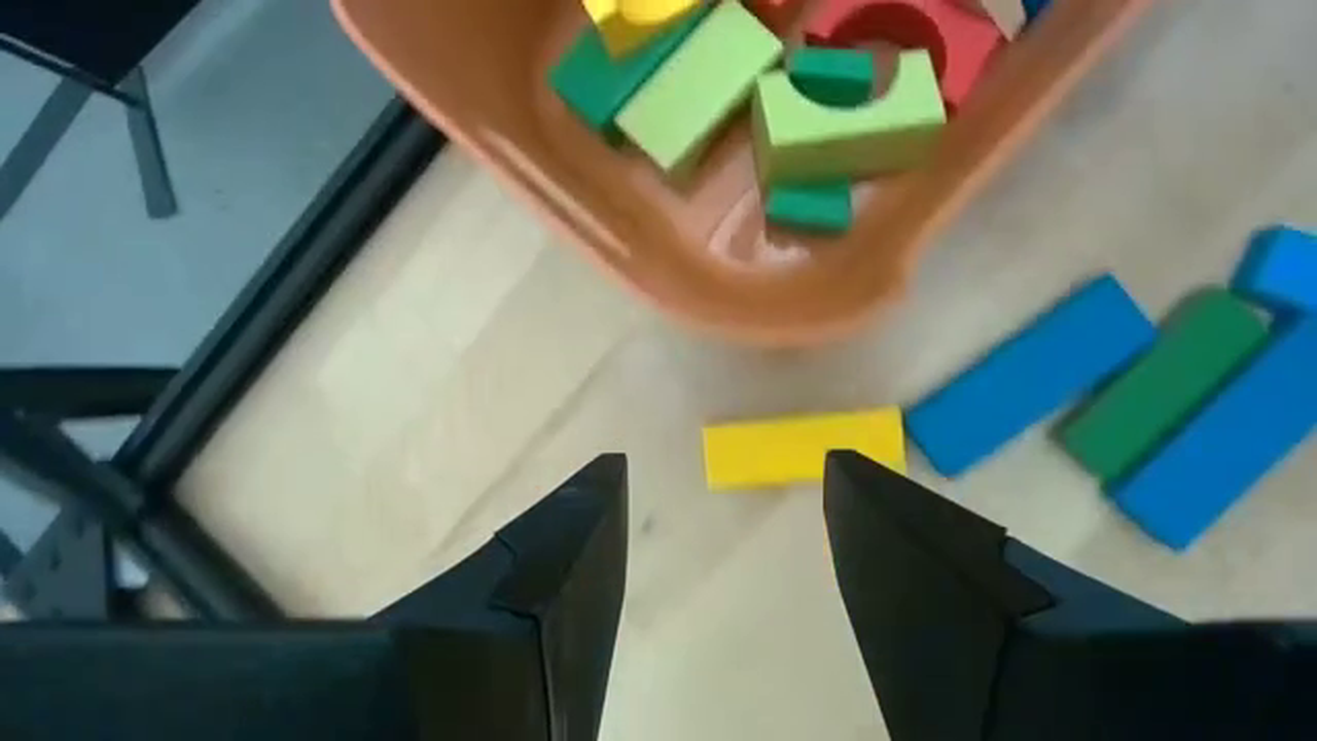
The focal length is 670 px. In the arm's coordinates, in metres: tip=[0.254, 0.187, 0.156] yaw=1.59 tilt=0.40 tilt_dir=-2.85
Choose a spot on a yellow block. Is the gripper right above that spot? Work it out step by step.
Yellow block: pixel (801, 447)
Going straight down, the gripper lands at: (736, 439)
Gap right in the picture ≈ 0.025 m
Gap up in the picture ≈ -0.003 m
Picture right, in the arm's axes = (cos(yaw), sin(yaw)) = (cos(1.59), sin(1.59)) = (-0.019, 1.000)
Picture up, in the arm's axes = (-sin(yaw), cos(yaw)) = (-1.000, -0.019)
Move = gap right * picture right + gap up * picture up = 0.025 * (-0.019, 1.000) + (-0.003) * (-1.000, -0.019) = (0.003, 0.025) m
New position = tip + move = (0.254, 0.187) + (0.003, 0.025) = (0.257, 0.212) m
Distance to move = sqrt(0.003^2 + 0.025^2) = 0.025 m
Lined up (within 0.02 m)? 0.025 >= 0.02, so no
